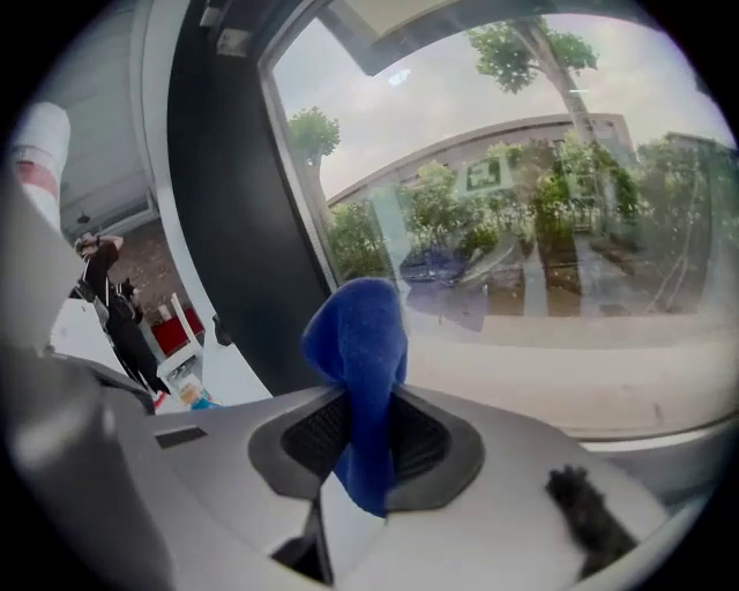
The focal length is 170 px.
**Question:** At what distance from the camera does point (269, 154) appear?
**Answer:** About 14.2 cm.

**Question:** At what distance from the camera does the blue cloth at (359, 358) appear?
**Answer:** About 9.0 cm.

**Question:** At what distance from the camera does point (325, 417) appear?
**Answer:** About 7.3 cm.

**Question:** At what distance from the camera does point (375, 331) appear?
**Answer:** About 9.5 cm.

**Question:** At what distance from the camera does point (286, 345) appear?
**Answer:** About 19.0 cm.

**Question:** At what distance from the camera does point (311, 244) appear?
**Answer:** About 18.9 cm.

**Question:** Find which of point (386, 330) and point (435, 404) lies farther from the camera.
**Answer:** Point (386, 330).

